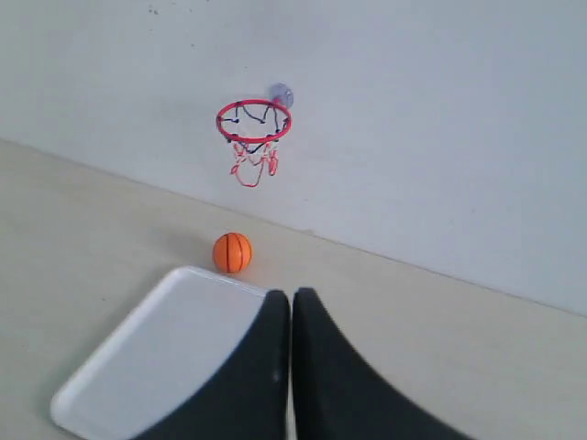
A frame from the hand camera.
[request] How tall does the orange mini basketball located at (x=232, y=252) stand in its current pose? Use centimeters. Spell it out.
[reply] five centimetres
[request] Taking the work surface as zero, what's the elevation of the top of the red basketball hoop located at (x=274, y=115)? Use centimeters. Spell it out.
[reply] twenty-three centimetres
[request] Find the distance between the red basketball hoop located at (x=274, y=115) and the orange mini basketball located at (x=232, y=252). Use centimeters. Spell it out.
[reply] twenty-one centimetres
